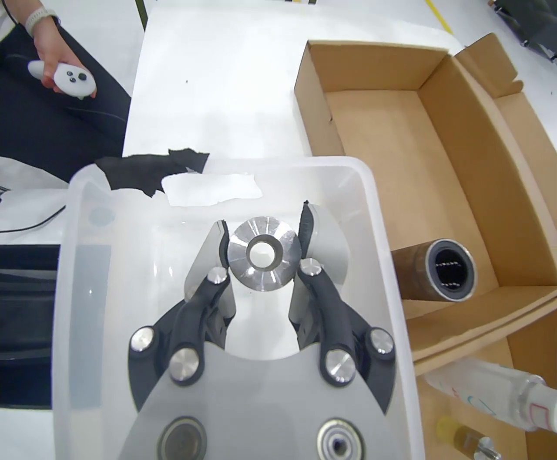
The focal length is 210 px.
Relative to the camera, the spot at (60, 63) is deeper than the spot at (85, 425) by 26.2 cm.
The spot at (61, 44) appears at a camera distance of 36.6 cm.
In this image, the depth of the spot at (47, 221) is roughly 41.8 cm.
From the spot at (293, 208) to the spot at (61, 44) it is 56.9 cm.
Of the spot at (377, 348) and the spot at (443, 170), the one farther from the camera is the spot at (443, 170).
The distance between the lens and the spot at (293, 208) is 22.5 cm.
